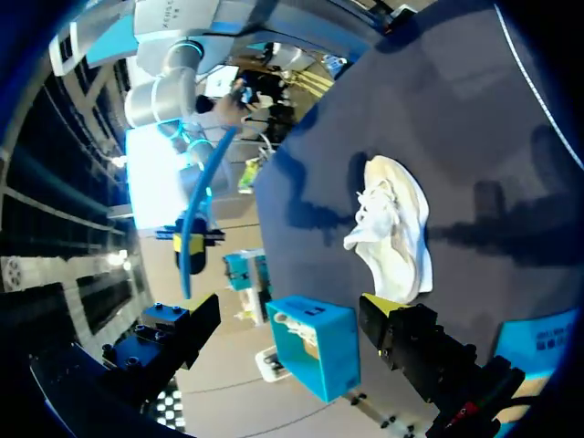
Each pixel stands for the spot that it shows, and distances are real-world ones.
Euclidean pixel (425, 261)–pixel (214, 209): 2.2 m
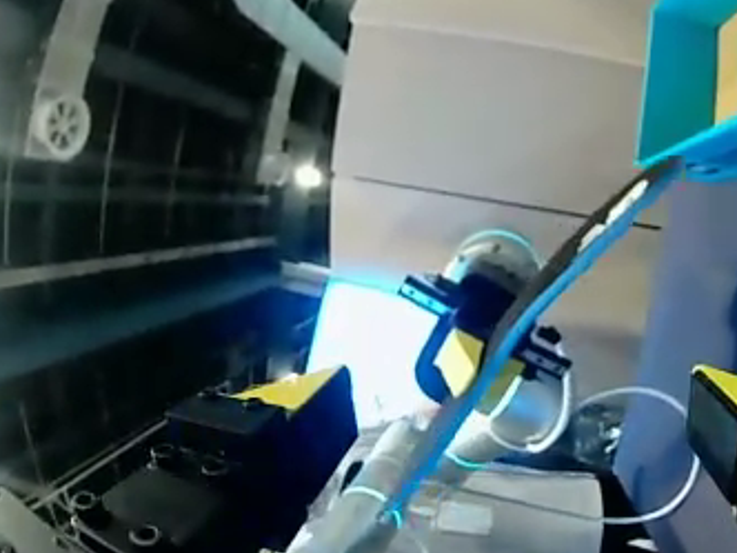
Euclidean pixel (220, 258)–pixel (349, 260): 3.9 m
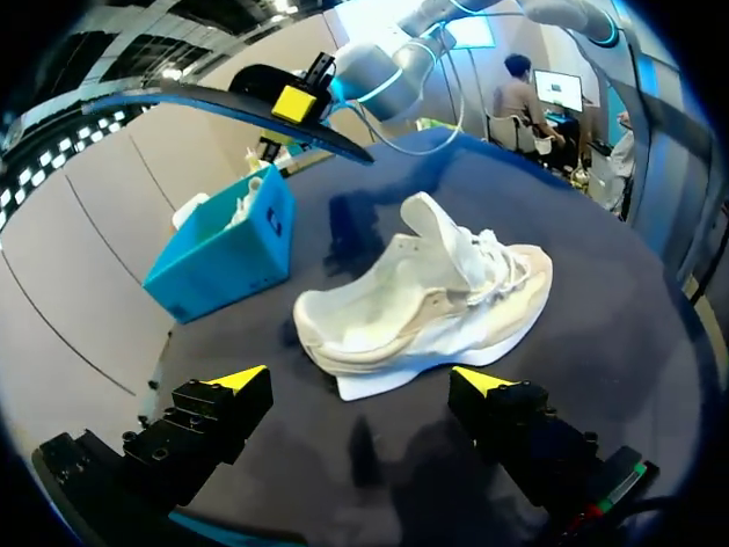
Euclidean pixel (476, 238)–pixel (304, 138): 0.2 m
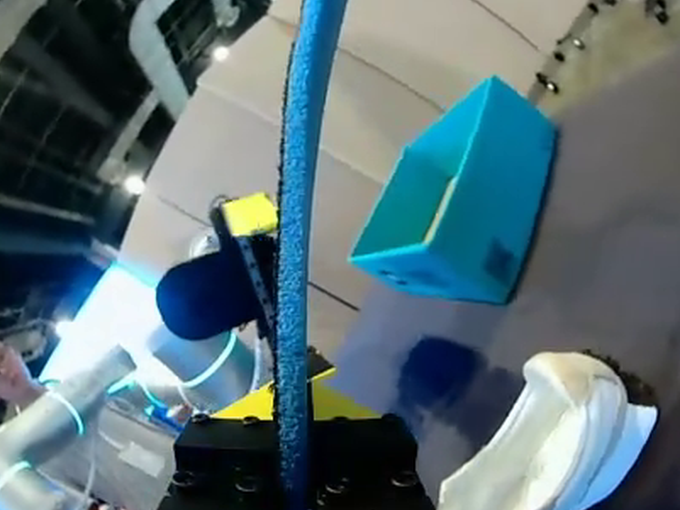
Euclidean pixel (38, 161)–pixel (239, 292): 5.3 m
